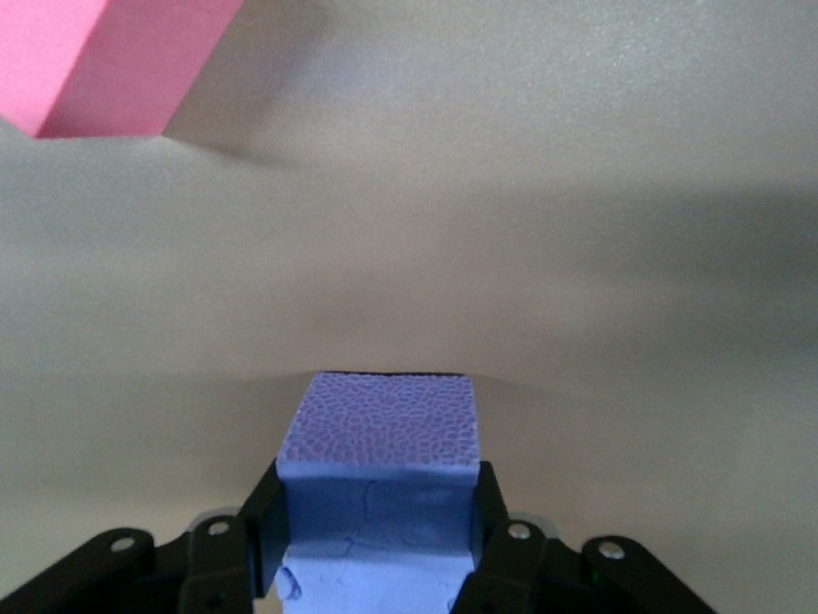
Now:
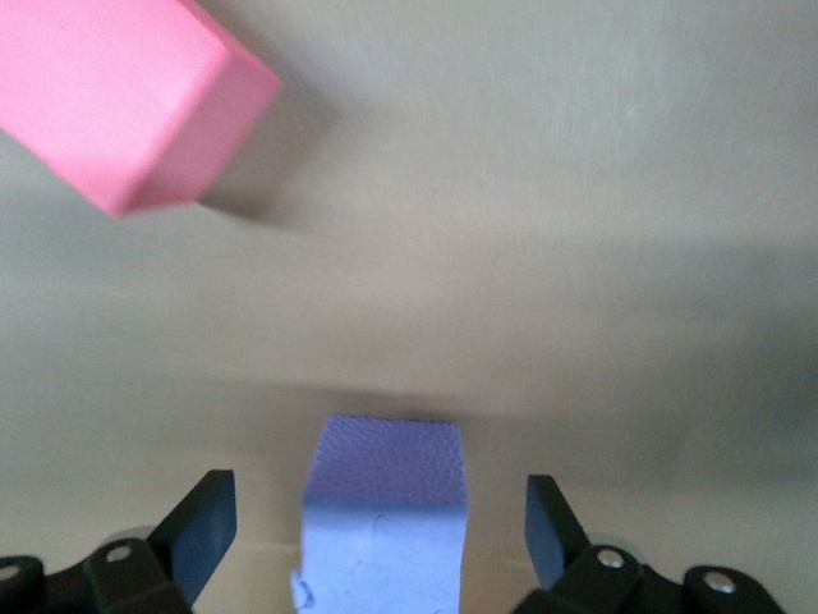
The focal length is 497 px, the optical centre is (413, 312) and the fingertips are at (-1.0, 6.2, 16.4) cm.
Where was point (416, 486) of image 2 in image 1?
[414, 447]
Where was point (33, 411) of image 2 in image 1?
out of view
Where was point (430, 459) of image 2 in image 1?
[434, 416]
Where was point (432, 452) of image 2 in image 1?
[437, 408]
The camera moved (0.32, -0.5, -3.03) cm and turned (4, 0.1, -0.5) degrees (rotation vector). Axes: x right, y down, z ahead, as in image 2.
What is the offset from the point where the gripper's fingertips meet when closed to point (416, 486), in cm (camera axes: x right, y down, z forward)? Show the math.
Match in image 1: (414, 447)
Lens distortion: small
With the camera's turn undone = (414, 447) rotated by (-4, -0.1, 0.5) degrees = (412, 485)
Parallax in x = 412 − 416 = -4 px, too small to triangulate
Estimated depth ≈ 17.8 cm
Right of the camera = (x − centre x) × depth ÷ focal length = (416 − 413) × 17.8 ÷ 497 = 0.1 cm
Down from the camera = (y − centre y) × depth ÷ focal length = (486 − 312) × 17.8 ÷ 497 = 6.2 cm
From the fingertips = (right, down, depth) − fingertips = (0.1, 6.2, 17.8) − (-1.0, 6.2, 16.4) = (1.1, 0.0, 1.4) cm
Between the fingers? maybe
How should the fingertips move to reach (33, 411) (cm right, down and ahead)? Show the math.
Match in image 1: out of view, so can't triangulate
Estimated depth ≈ 22.6 cm
Right of the camera ≈ -17.5 cm
Down from the camera ≈ 4.5 cm
From the fingertips = (right, down, depth) − fingertips = (-17.5, 4.5, 22.6) − (-1.0, 6.2, 16.4) = (-16.5, -1.7, 6.2) cm
Between the fingers? no
